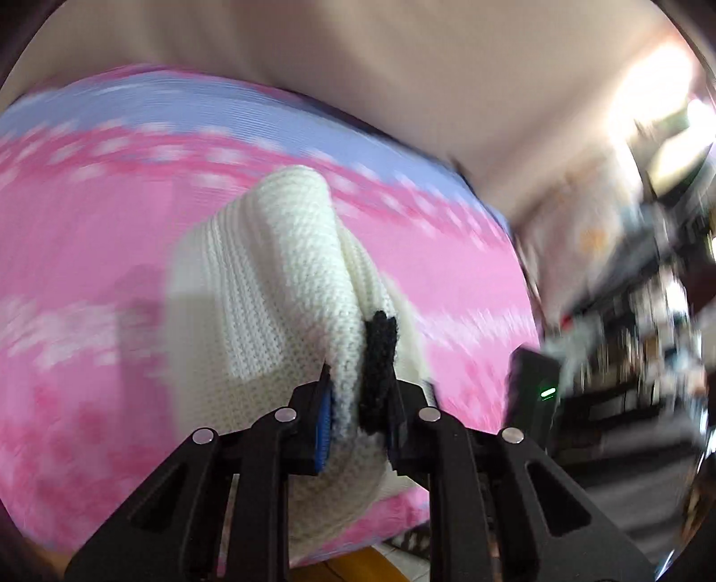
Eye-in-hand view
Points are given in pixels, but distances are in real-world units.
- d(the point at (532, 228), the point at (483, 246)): 267 mm
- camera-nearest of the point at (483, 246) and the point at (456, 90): the point at (456, 90)
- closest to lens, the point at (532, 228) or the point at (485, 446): the point at (485, 446)
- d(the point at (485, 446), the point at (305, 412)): 55 mm
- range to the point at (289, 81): 454 mm
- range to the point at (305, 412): 77 mm
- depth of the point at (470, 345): 450 mm
